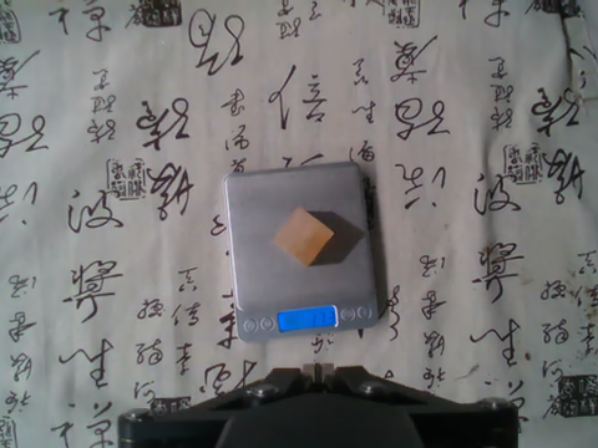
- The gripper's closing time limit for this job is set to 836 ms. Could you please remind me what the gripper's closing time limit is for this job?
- The gripper's closing time limit is 836 ms.
- depth from camera for the cube at pixel 305,237
I need it in cm. Tell me briefly.
- Somewhere near 38.2cm.
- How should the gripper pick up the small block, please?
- Gently, by two opposite sides, lifting straight up.
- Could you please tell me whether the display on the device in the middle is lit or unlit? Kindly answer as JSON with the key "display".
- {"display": "lit"}
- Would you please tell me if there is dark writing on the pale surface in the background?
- Yes, there is.
- Measure how far the scale at pixel 253,218 and the cube at pixel 305,237 are from each other. I need it in cm. Tell me briefly.
- About 5.3cm apart.
